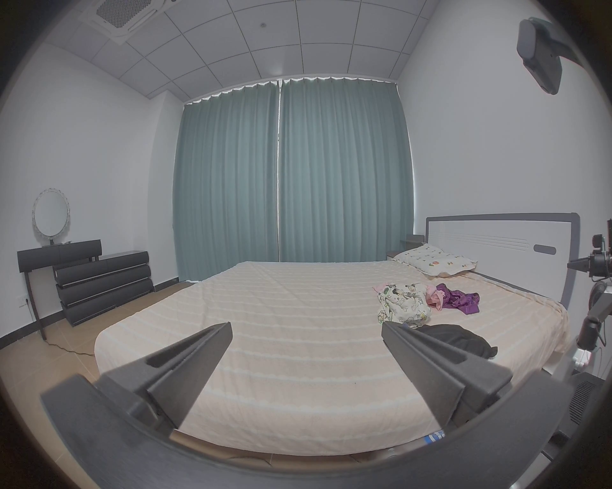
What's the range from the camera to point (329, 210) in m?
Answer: 1.91 m.
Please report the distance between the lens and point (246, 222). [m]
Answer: 1.98 m.
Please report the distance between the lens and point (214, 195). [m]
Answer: 1.96 m.
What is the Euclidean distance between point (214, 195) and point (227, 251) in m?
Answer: 0.77 m.
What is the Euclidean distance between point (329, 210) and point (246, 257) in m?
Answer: 1.17 m.
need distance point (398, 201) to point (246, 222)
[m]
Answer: 1.91 m.
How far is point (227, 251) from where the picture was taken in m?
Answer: 2.03 m.
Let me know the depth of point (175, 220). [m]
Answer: 2.02 m.
